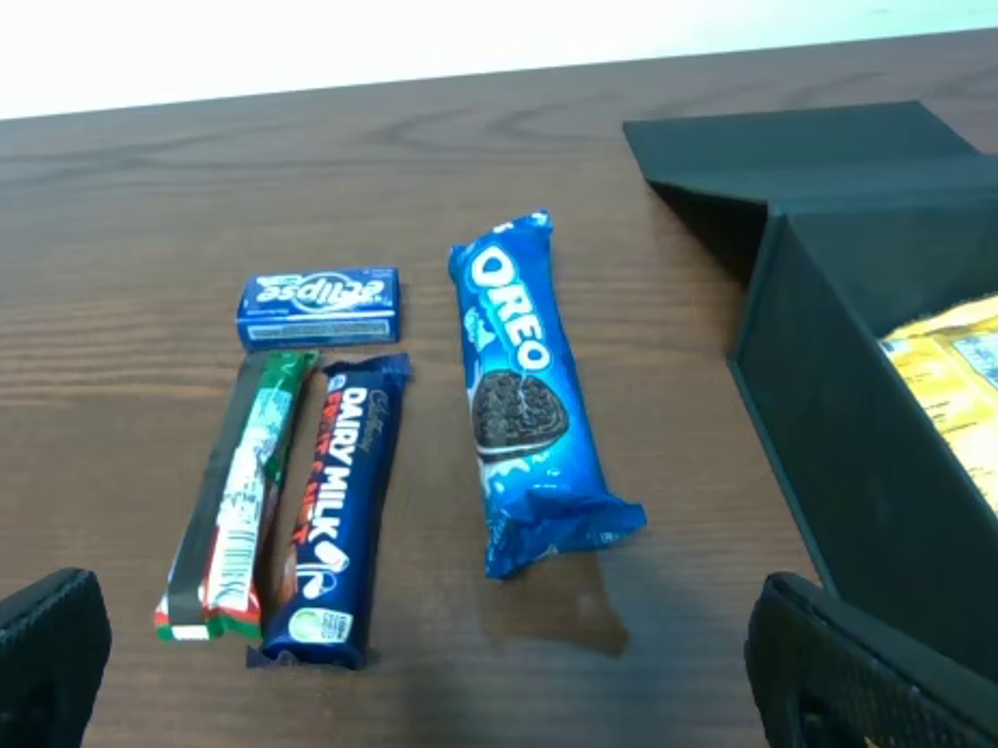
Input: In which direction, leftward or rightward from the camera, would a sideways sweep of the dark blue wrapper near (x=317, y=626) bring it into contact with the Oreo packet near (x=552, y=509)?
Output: rightward
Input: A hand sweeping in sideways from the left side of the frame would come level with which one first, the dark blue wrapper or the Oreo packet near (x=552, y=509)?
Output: the dark blue wrapper
